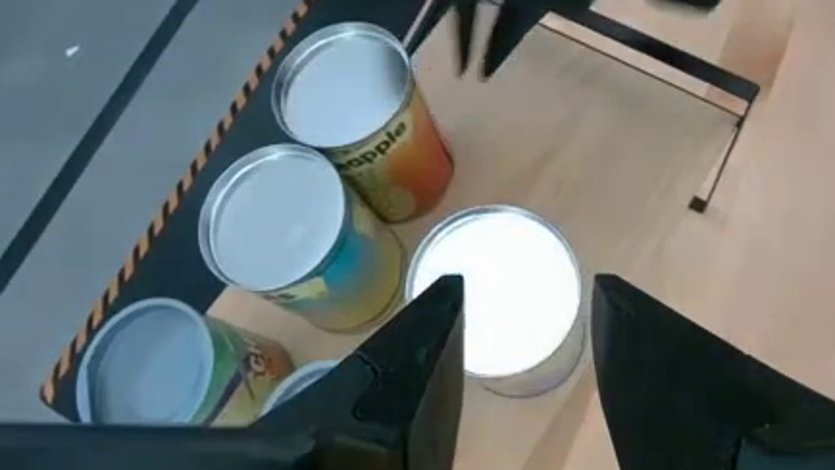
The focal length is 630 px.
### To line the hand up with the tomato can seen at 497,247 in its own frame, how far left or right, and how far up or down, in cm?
right by 0.1 cm; down by 5.0 cm

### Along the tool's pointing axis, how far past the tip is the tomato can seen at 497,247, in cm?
12.8 cm

